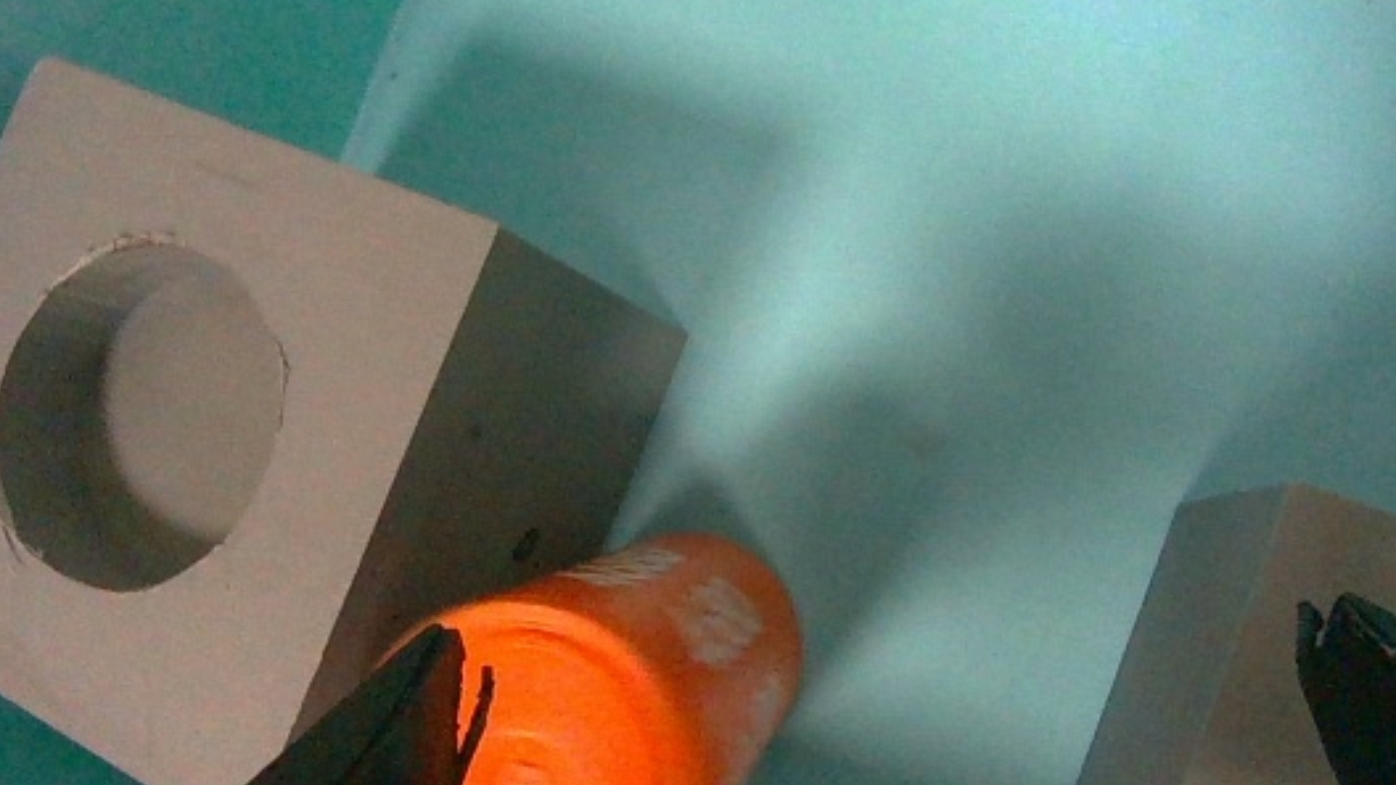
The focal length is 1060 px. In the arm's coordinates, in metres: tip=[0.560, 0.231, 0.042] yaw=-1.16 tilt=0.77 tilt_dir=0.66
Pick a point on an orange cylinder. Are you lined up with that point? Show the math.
Orange cylinder: at (604, 749)
Spot straight below the gripper: (922, 630)
Error right in the image ≈ -0.032 m
Error up in the image ≈ -0.014 m
Image right, in the arm's axes = (cos(yaw), sin(yaw)) = (cos(-1.16), sin(-1.16)) = (0.399, -0.917)
Image up, in the arm's axes = (-sin(yaw), cos(yaw)) = (0.917, 0.399)
Move = error right × image right + error up × image up = -0.032 × (0.399, -0.917) + (-0.014) × (0.917, 0.399) = (-0.026, 0.024) m
Goal = tip + move = (0.560, 0.231) + (-0.026, 0.024) = (0.534, 0.255) m
Length of the move = √((-0.026)² + 0.024²) = 0.035 m
Lined up (within 0.02 m)? 0.035 ≥ 0.02, so no
